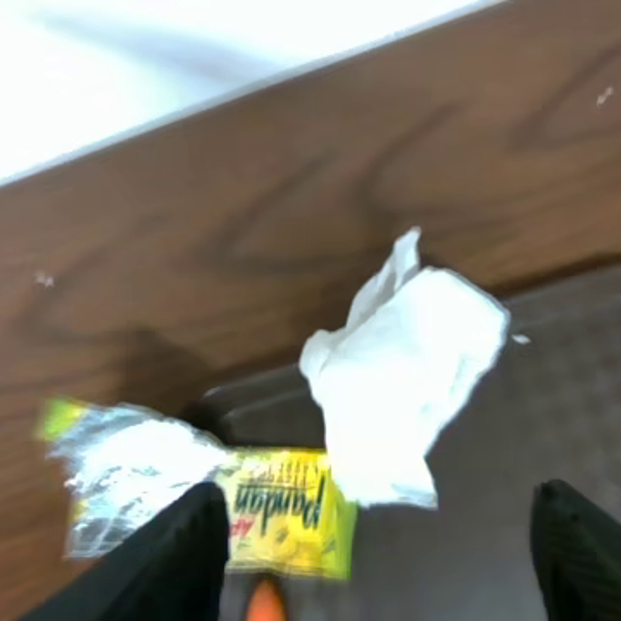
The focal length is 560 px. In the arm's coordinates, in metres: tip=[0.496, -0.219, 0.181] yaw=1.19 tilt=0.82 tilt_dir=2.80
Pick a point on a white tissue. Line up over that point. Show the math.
White tissue: pixel (394, 370)
Where the gripper would land: (393, 517)
Offset right in the picture ~ 0.001 m
Offset up in the picture ~ 0.066 m
Picture right, in the arm's axes = (cos(yaw), sin(yaw)) = (cos(1.19), sin(1.19)) = (0.372, 0.928)
Picture up, in the arm's axes = (-sin(yaw), cos(yaw)) = (-0.928, 0.372)
Move = offset right * picture right + offset up * picture up = 0.001 * (0.372, 0.928) + 0.066 * (-0.928, 0.372) = (-0.061, 0.025) m
Goal = tip + move = (0.496, -0.219) + (-0.061, 0.025) = (0.435, -0.194) m
Distance to move = sqrt((-0.061)**2 + 0.025**2) = 0.066 m
Lined up to begin with (within 0.02 m)? 0.066 >= 0.02, so no
